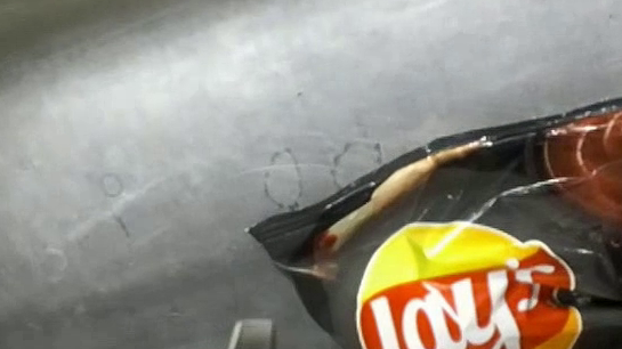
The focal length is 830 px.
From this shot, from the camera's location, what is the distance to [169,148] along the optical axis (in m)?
0.258

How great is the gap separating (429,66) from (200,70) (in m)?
0.067

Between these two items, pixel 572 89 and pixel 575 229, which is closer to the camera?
pixel 575 229

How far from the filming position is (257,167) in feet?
0.835

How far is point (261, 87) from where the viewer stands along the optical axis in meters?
0.249

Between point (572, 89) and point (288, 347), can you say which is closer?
point (572, 89)

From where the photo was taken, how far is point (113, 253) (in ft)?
0.879

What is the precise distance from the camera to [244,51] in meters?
0.248

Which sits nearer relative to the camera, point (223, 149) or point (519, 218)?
point (519, 218)

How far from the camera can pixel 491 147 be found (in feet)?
0.691

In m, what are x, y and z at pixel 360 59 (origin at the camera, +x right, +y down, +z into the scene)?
(0.014, -0.032, 0.242)

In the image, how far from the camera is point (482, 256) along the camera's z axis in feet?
0.669

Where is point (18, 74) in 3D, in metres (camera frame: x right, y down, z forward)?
(-0.088, -0.030, 0.259)

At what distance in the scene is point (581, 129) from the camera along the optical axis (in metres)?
0.201

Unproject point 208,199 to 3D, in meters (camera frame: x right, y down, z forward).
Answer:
(-0.032, 0.008, 0.260)

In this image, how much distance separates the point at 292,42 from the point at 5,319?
0.435 ft

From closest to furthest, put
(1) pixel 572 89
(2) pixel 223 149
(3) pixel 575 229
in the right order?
(3) pixel 575 229 < (1) pixel 572 89 < (2) pixel 223 149

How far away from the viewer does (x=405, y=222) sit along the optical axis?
0.214 m

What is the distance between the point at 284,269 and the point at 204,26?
0.076 m

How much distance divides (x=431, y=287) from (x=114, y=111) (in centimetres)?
11.3

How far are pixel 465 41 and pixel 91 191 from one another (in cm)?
12.3

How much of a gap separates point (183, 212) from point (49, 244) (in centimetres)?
4.6

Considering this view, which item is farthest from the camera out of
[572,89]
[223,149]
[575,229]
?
[223,149]
